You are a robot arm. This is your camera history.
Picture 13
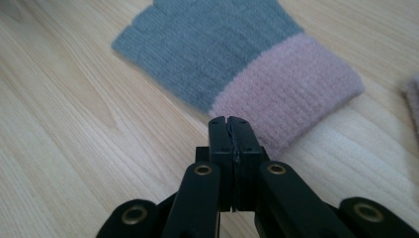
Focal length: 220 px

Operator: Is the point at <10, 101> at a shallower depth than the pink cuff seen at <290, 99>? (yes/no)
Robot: no
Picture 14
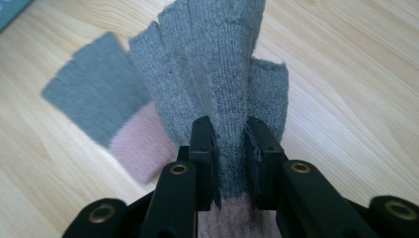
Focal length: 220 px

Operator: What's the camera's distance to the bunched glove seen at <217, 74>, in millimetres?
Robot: 93 mm
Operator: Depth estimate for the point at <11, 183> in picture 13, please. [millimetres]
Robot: 147 mm
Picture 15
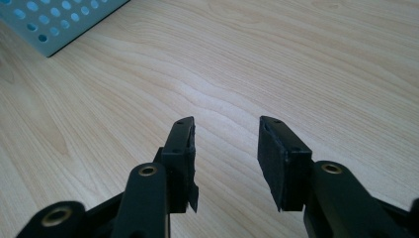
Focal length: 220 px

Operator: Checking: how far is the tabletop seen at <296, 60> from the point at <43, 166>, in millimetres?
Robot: 251 mm
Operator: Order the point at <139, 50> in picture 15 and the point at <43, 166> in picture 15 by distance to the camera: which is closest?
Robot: the point at <43, 166> in picture 15
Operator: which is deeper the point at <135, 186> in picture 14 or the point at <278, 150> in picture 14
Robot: the point at <135, 186> in picture 14
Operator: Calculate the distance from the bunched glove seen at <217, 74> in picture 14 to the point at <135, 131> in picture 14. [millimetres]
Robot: 124 mm
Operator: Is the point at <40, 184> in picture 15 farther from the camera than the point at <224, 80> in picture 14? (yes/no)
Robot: yes
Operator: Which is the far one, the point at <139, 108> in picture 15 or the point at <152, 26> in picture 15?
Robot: the point at <152, 26> in picture 15
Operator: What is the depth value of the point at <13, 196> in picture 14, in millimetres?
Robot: 206 mm
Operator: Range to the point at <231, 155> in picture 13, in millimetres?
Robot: 76 mm
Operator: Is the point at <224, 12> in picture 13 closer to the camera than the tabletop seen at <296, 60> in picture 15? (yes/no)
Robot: yes
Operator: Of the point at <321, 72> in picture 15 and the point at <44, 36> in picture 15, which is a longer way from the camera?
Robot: the point at <44, 36> in picture 15
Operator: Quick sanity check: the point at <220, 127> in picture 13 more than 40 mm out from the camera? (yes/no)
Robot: yes
